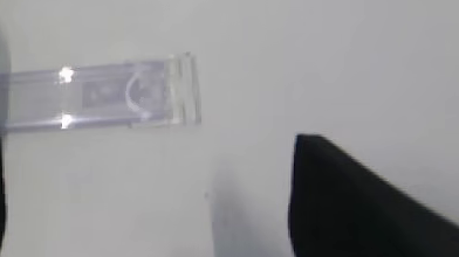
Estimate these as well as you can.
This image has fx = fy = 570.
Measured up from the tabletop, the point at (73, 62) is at 0 mm.
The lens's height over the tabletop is 292 mm.
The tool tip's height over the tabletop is 170 mm.
